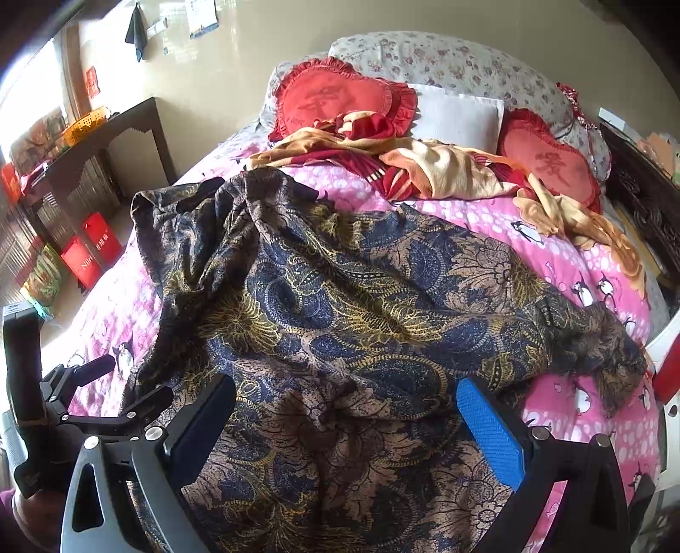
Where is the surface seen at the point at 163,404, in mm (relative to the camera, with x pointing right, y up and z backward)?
(-147, -86, -165)

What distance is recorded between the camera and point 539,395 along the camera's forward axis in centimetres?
19.9

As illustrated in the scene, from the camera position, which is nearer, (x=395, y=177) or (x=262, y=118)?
(x=395, y=177)

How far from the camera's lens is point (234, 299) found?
0.300m

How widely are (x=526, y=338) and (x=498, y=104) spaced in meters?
0.782

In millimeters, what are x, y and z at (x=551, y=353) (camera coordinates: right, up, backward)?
(192, -49, -179)

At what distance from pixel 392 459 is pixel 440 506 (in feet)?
0.213

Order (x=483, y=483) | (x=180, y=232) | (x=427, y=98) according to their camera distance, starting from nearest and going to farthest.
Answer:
(x=483, y=483), (x=180, y=232), (x=427, y=98)

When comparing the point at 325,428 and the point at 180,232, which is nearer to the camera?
the point at 325,428

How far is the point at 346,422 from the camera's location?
0.206 metres

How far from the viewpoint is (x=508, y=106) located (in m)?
0.528

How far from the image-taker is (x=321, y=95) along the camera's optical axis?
0.579 metres

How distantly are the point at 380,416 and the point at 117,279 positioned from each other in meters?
0.433

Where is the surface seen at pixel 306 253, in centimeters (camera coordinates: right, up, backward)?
(-3.9, 5.1, -28.4)

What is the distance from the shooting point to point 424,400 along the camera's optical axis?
0.192 metres

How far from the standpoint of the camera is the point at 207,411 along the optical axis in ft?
0.266

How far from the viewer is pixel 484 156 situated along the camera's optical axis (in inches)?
15.15

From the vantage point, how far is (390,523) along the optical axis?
0.514ft

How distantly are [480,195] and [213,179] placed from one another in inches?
16.61

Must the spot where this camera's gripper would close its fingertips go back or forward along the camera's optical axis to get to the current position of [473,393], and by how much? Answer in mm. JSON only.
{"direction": "back", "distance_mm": 36}

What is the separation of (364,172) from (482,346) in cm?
28.7

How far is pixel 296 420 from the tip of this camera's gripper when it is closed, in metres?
0.099

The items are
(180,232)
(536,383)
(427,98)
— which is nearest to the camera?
(536,383)

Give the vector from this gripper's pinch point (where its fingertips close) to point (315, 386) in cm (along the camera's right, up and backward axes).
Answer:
(-2.4, -3.6, -8.1)

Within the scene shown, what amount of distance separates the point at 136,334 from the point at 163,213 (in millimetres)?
192

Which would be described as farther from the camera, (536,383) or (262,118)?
(262,118)

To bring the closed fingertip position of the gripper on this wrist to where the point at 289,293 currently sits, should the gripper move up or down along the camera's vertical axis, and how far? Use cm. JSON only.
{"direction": "up", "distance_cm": 4.4}
